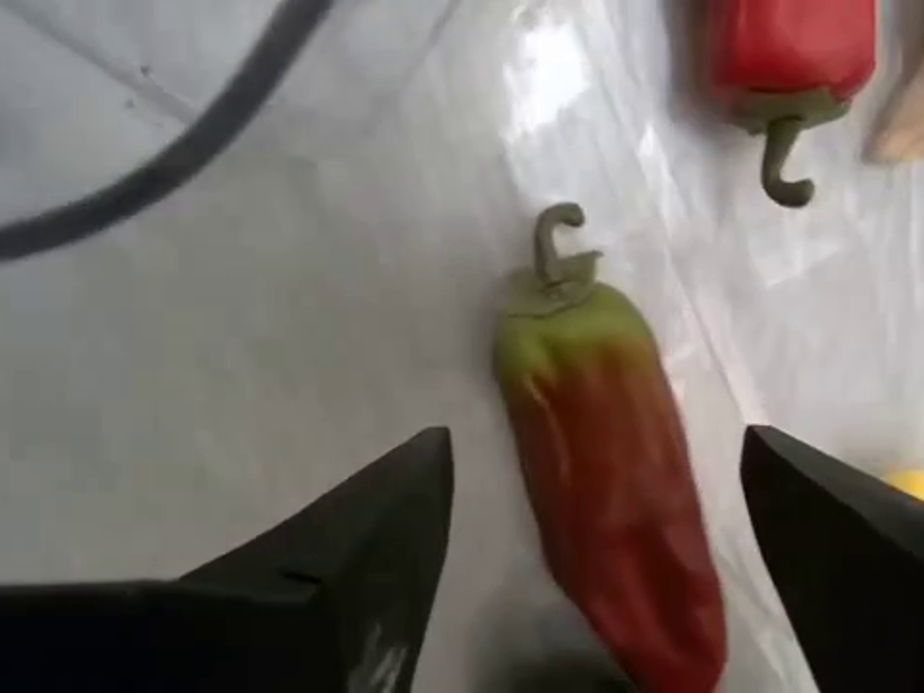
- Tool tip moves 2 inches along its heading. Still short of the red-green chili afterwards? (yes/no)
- No.
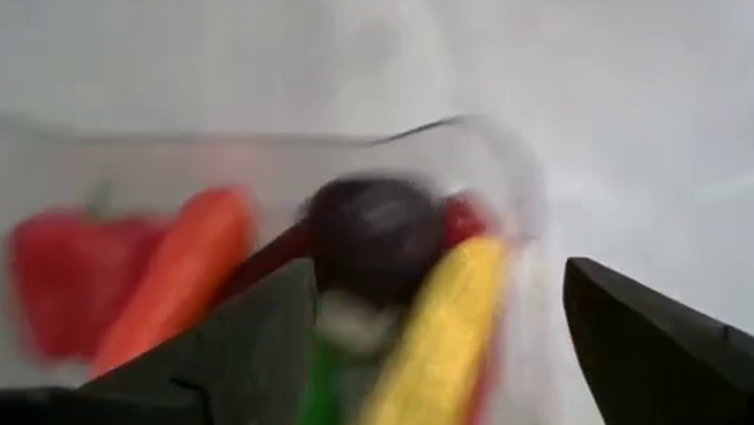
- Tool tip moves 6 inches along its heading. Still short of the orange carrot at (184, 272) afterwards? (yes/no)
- No.
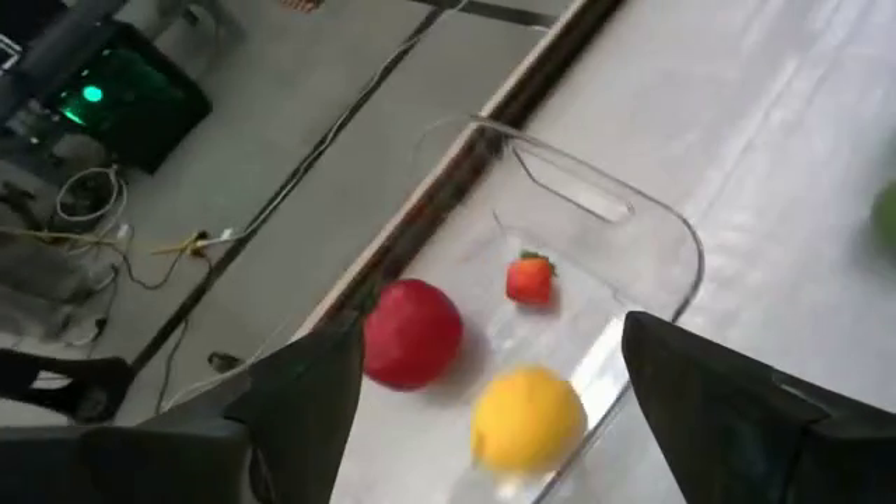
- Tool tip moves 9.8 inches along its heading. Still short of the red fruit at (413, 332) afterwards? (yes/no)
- No.
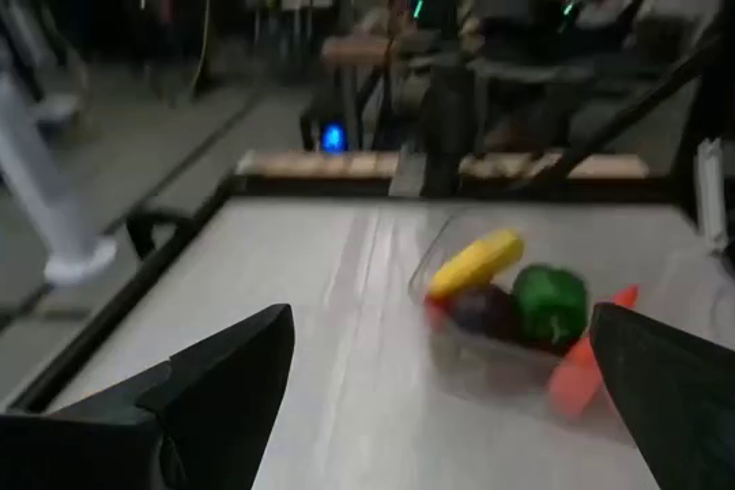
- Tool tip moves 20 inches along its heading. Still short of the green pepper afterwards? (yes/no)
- No.
